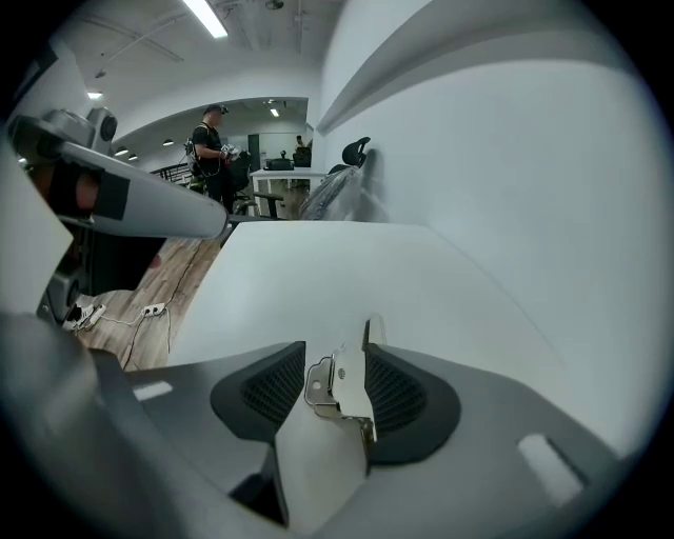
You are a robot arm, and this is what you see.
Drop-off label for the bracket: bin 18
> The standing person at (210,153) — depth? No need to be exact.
about 1433 millimeters
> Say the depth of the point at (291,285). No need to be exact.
about 240 millimeters
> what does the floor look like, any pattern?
It has a brownish wood-grain plank pattern.
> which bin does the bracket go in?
It goes in bin 18.
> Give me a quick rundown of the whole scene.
A gripper is holding a small bent piece of shiny metal over a white surface beside a plain white wall. Part of a robot arm is on the left, with power strips and cables on the floor below it. Farther back there's a person standing in an office-like room with desks and chairs.
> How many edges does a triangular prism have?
A triangular prism has nine edges.
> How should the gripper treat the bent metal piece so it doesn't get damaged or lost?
Hold it firmly enough that it won't slip, but don't squeeze so hard that the thin metal bends.
